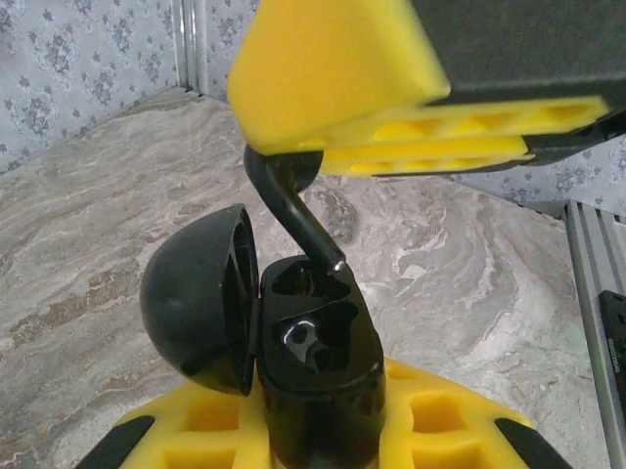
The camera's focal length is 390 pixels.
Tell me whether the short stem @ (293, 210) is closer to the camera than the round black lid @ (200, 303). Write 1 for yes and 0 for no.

0

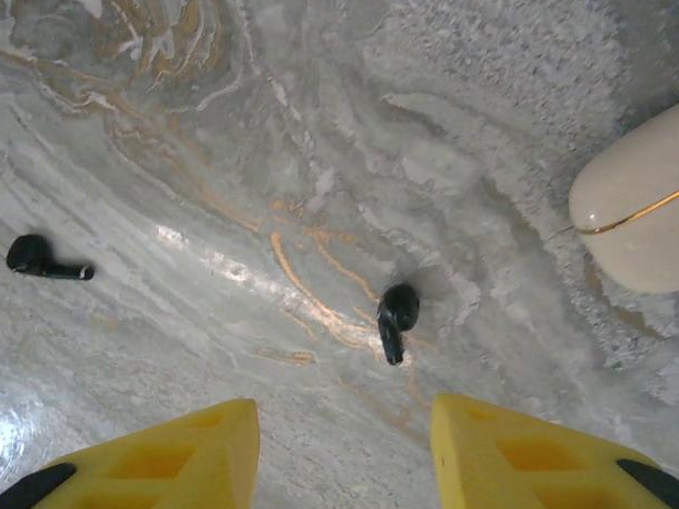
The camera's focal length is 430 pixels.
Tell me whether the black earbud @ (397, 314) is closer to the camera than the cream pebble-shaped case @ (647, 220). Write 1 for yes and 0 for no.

0

